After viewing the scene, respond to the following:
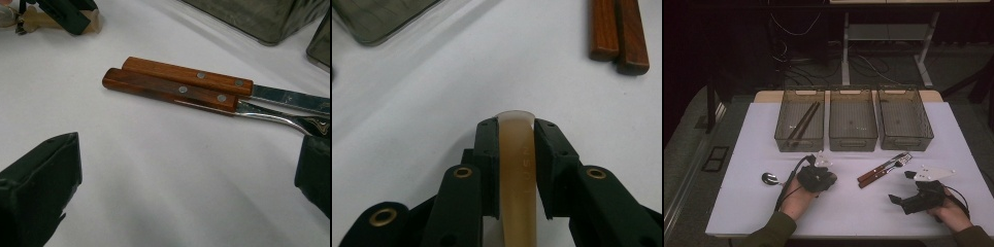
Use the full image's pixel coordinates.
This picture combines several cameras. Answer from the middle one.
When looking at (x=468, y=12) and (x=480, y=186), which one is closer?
(x=480, y=186)

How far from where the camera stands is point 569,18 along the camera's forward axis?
15.2 cm

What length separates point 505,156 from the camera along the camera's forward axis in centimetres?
8.3

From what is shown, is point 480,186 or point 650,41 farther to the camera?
point 650,41

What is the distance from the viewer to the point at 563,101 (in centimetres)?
12.6

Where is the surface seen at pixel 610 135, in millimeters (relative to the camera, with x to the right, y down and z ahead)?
(60, 6, 119)

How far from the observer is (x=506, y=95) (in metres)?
0.126

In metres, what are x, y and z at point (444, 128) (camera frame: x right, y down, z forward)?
(-0.027, 0.002, 0.116)

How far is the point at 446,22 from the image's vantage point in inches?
5.74

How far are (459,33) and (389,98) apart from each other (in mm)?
60

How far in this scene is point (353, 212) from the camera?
9.8 cm

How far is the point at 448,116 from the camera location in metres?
0.119

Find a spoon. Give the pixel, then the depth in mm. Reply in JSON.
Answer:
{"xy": [518, 170], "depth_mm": 81}

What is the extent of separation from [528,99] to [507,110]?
1.4 centimetres

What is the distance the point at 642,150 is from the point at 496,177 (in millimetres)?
88

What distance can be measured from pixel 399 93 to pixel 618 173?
12.2 cm

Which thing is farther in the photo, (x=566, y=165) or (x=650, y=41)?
(x=650, y=41)

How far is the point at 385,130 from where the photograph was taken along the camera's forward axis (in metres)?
0.114
